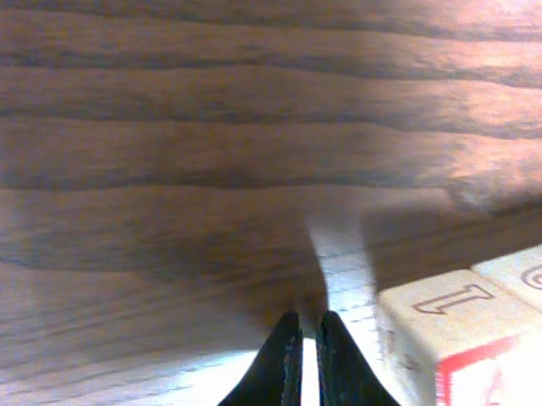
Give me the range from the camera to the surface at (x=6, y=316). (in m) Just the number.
0.084
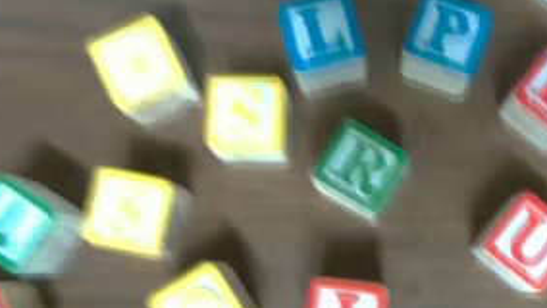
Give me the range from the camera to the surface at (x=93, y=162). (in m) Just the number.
0.295
